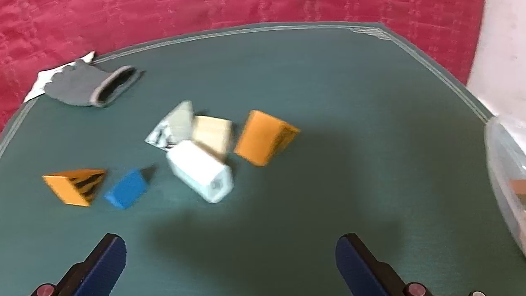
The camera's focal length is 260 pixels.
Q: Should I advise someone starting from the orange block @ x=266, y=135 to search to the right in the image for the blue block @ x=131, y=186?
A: no
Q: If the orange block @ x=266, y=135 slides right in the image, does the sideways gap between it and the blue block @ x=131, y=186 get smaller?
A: no
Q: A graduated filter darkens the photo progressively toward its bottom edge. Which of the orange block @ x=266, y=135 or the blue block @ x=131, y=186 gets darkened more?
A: the blue block
